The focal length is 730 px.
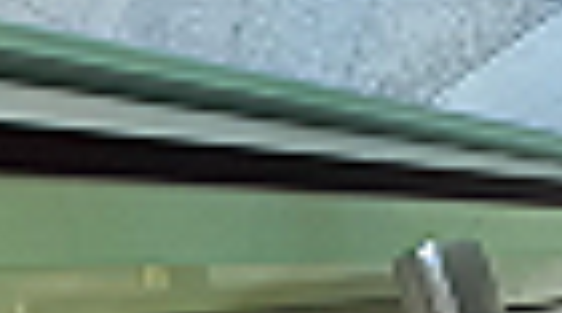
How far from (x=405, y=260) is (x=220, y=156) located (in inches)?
2.32

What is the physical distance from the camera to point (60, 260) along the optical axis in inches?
7.47

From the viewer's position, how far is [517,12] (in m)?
1.107

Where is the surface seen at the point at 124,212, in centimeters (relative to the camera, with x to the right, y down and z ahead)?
(-3.7, 1.4, 18.7)

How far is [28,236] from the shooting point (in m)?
0.179

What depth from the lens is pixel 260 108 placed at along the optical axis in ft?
0.713

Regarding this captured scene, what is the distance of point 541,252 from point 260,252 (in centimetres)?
17.0

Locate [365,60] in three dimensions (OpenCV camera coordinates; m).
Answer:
(0.155, -0.174, 1.329)

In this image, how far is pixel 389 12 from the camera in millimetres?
1270

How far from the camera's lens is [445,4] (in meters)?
1.187

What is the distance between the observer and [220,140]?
0.199m

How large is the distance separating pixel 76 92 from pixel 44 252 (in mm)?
39

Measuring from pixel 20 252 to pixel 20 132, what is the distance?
31 mm

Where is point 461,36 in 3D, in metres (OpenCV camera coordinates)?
(0.296, -0.199, 1.182)

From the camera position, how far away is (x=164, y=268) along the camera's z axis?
0.676 ft

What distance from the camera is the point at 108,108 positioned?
183 mm
